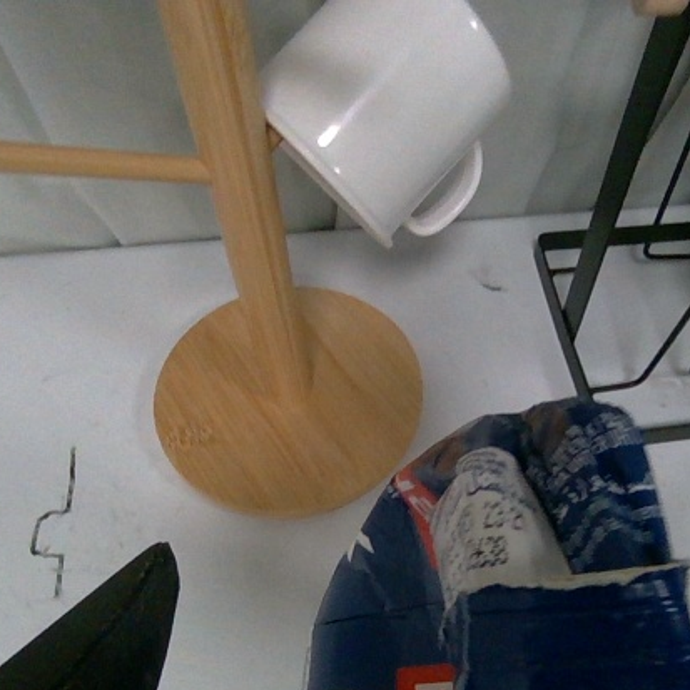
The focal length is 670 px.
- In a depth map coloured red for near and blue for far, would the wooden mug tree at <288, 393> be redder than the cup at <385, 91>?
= no
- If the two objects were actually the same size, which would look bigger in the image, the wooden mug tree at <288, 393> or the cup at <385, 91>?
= the cup
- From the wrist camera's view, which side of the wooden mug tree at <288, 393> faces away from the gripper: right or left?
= left
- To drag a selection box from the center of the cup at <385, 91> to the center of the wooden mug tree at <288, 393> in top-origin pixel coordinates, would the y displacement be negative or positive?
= positive
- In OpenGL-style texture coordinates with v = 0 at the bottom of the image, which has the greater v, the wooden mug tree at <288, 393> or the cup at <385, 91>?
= the cup
